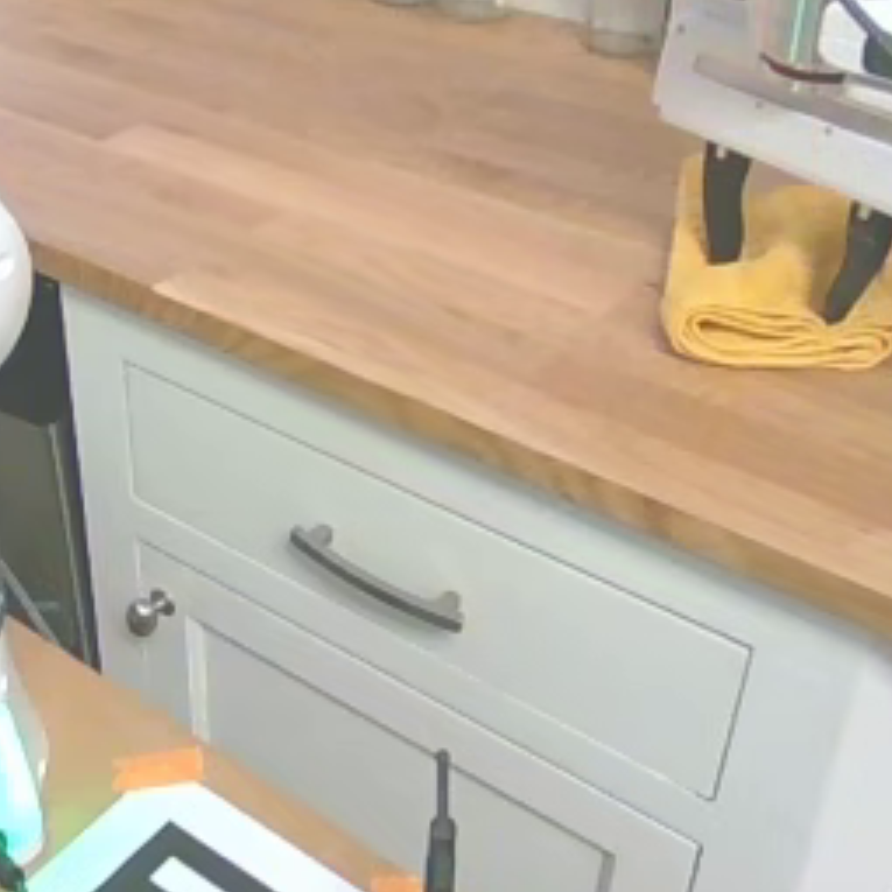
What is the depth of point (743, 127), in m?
0.789
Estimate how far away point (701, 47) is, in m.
0.792
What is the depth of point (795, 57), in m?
0.715
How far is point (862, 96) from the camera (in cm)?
70.6
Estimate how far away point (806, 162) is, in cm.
76.3
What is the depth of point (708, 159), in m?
0.829
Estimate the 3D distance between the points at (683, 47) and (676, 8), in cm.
2.8
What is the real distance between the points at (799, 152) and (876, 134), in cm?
4.8
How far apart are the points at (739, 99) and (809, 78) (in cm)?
5.9
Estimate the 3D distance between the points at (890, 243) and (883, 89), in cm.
10.5
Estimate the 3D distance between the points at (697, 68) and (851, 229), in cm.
12.8
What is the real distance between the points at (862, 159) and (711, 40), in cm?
11.1
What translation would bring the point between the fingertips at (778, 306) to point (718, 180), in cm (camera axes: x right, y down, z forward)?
-4.1, -7.6, -1.3
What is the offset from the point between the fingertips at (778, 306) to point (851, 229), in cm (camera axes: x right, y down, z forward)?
1.1, -4.0, -7.8
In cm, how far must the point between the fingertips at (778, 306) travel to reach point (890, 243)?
9.1
